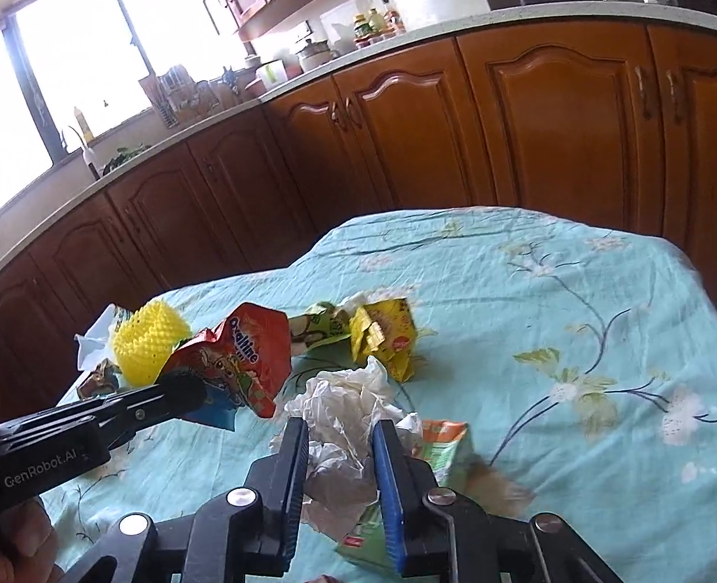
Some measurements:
the spot at (393, 90) or the spot at (306, 533) nearer to camera -> the spot at (306, 533)
Who's closer to the camera, the spot at (546, 233) or the spot at (377, 124)? -> the spot at (546, 233)
Checking: how far is the spot at (559, 212) from my camera right now? -> around 79.1cm
